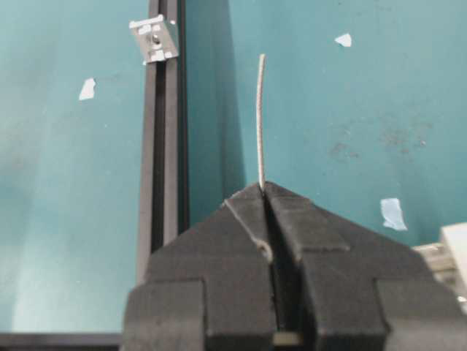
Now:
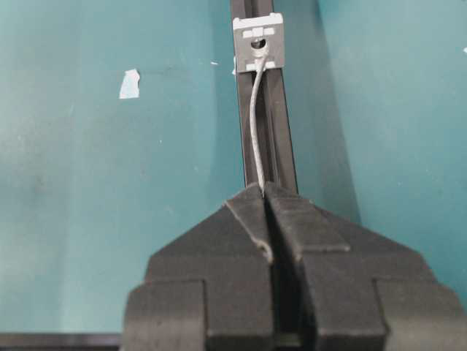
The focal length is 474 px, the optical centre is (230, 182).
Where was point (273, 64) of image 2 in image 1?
[170, 54]
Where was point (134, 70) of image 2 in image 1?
[91, 79]
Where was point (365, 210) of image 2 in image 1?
[250, 159]
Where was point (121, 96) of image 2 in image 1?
[80, 99]
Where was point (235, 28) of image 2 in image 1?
[131, 27]
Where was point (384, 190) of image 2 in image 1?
[265, 143]
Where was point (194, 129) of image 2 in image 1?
[131, 115]
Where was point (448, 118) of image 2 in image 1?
[319, 88]
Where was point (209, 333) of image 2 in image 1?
on the gripper
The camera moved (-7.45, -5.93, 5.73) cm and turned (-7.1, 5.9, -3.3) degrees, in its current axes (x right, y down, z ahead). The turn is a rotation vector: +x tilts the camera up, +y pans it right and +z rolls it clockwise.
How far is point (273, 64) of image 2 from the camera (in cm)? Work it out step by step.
Match in image 1: (170, 54)
Lens distortion: small
Without the rotation = (170, 54) rotated by (7.1, -5.9, 3.3) degrees = (126, -20)
Shift in x = 126 − 273 = -147 px
Pixels from centre = 126 − 230 = -104 px
Depth = (focal length × move right − pixels from centre × move ahead) ÷ shift = (474 × (-7.45) − (-104) × 5.73) ÷ (-147) = (-3531.3 − (-595.92)) ÷ (-147) = -2935.38 ÷ (-147) = 20.0 cm
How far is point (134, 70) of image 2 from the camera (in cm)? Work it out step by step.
Match in image 1: (91, 79)
Lens distortion: small
Without the rotation = (91, 79) rotated by (7.1, -5.9, 3.3) degrees = (38, 0)
Shift in x = 38 − 134 = -96 px
Pixels from centre = 38 − 230 = -192 px
Depth = (focal length × move right − pixels from centre × move ahead) ÷ shift = (474 × (-7.45) − (-192) × 5.73) ÷ (-96) = (-3531.3 − (-1100.16)) ÷ (-96) = -2431.14 ÷ (-96) = 25.3 cm
